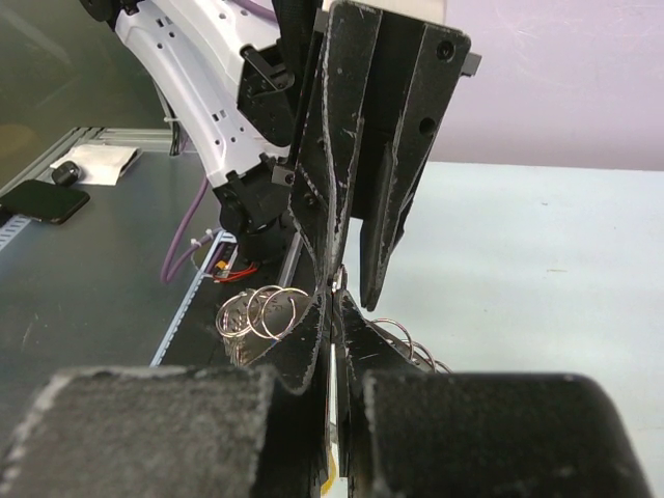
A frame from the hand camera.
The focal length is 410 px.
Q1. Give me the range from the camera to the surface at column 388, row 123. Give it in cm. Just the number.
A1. 18

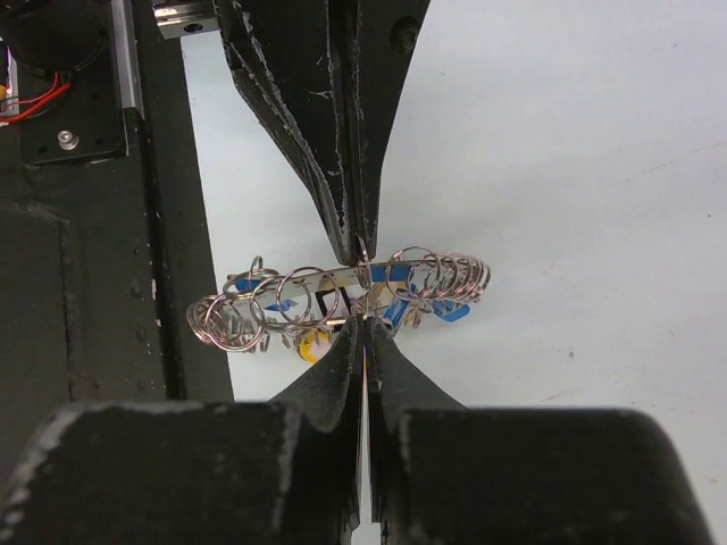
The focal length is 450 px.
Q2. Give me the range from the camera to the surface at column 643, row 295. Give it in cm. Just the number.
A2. 35

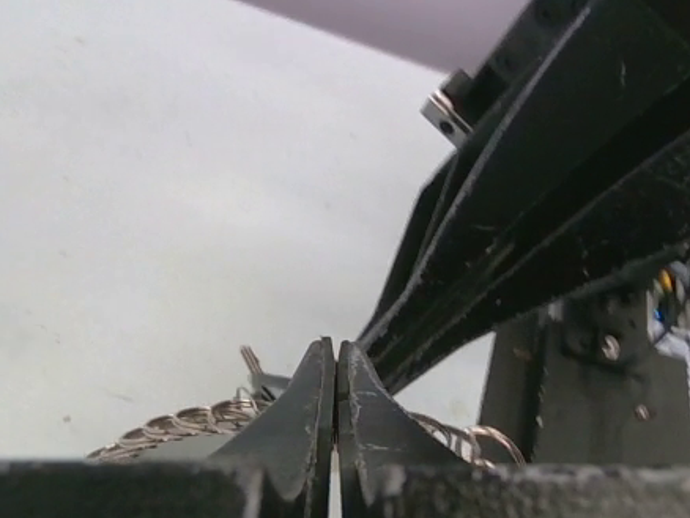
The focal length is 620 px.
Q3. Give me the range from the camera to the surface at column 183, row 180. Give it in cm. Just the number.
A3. 52

